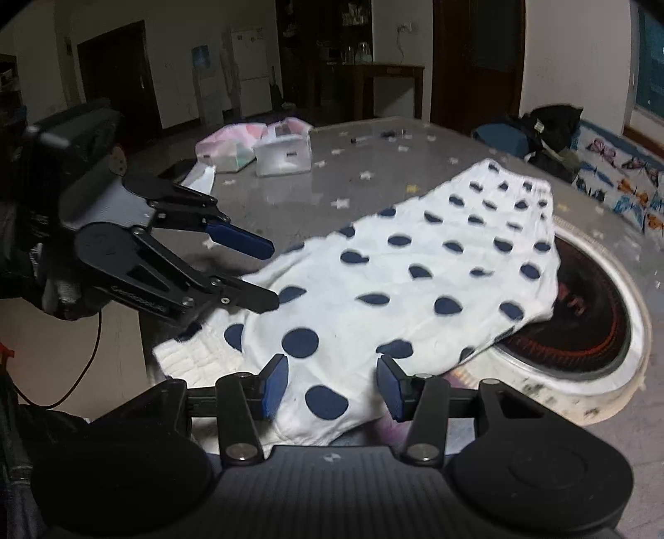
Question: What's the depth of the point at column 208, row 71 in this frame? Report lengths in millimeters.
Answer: around 3346 millimeters

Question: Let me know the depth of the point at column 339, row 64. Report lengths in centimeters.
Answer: around 199.3 centimeters

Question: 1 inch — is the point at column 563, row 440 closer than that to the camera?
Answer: no

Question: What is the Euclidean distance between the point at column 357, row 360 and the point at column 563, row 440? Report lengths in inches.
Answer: around 5.2 inches

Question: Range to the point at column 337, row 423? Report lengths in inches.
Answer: around 5.7 inches

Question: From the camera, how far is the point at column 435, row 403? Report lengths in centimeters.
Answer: around 7.8 centimeters

